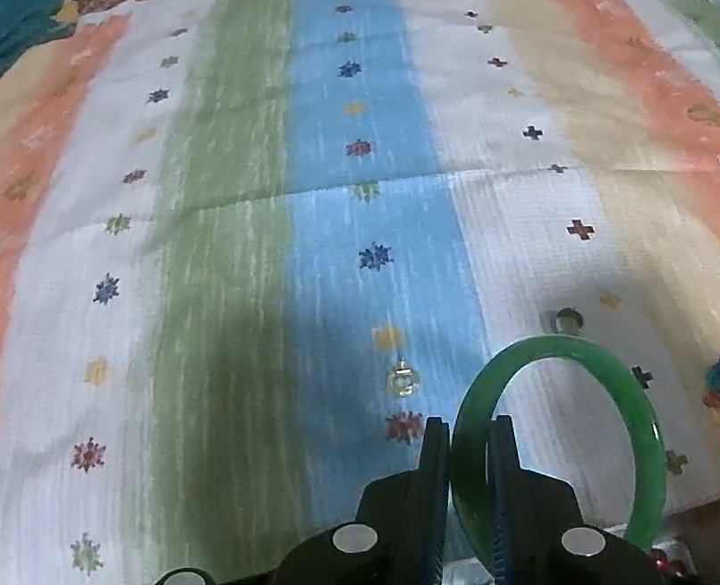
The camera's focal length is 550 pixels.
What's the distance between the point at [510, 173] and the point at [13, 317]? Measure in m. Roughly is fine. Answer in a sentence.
The straight-line distance between the point at [510, 173] and the point at [13, 317] is 0.39m.
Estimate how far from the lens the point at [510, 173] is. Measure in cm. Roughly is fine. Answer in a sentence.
The range from the camera to the point at [510, 173] is 39cm.
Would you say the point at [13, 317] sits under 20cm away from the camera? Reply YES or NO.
NO
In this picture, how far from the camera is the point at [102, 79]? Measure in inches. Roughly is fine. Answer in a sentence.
In camera coordinates, the point at [102, 79] has a depth of 20in.
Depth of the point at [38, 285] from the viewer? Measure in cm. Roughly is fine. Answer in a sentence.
The distance from the camera to the point at [38, 285] is 36cm.
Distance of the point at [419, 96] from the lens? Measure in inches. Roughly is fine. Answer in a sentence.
The camera is separated from the point at [419, 96] by 18in.
